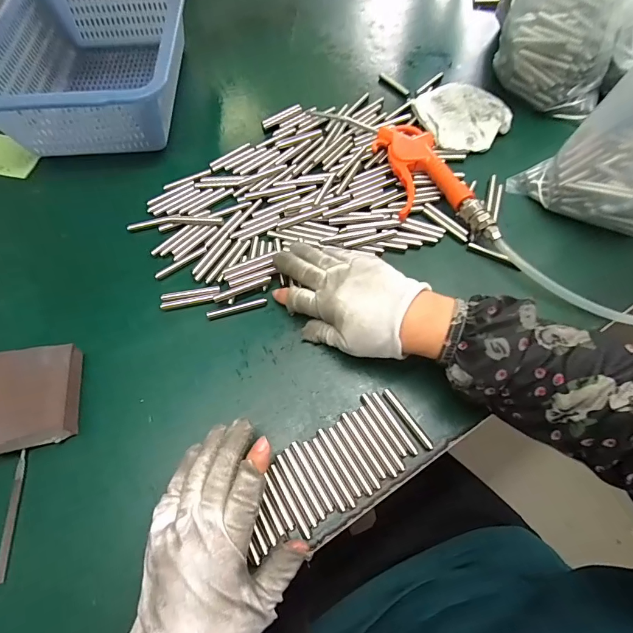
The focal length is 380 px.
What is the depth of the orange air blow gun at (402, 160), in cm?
43.4
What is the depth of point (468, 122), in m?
0.466
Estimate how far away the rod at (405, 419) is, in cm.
31.9
